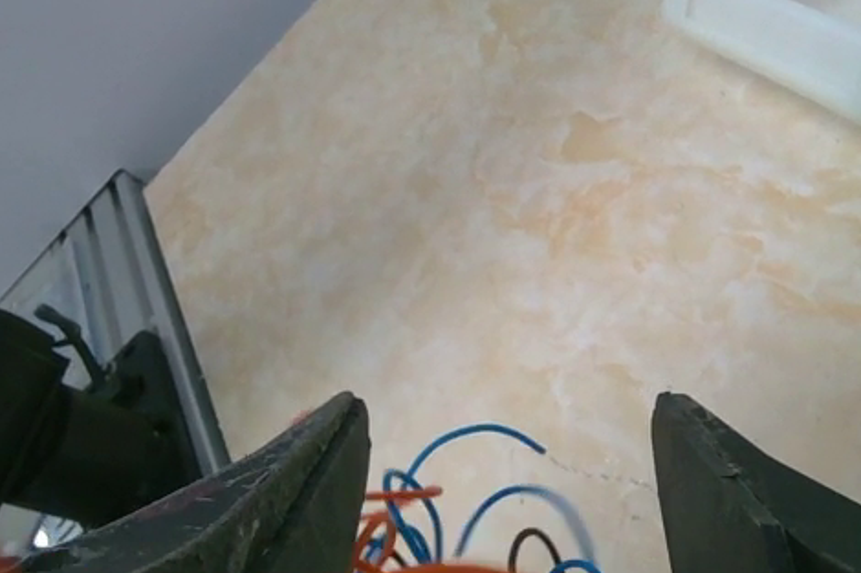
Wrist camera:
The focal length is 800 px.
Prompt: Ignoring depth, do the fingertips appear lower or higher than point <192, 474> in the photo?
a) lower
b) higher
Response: b)

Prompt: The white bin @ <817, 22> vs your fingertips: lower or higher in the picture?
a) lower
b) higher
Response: b)

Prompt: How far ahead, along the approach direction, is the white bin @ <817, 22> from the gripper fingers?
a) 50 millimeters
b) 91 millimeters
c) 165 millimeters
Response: c)

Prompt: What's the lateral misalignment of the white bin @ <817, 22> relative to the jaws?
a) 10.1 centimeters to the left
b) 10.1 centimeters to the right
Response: b)

